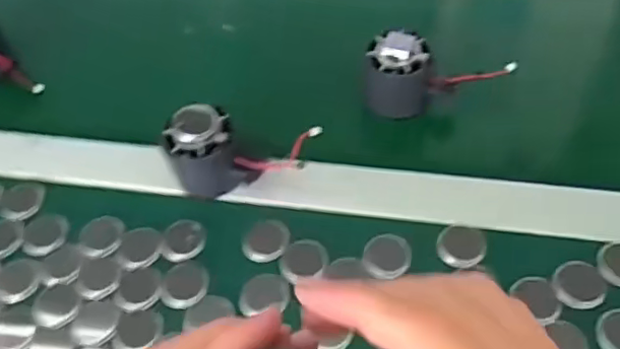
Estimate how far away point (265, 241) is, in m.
0.426
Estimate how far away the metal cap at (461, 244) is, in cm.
41.4
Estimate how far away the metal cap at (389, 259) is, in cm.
41.3
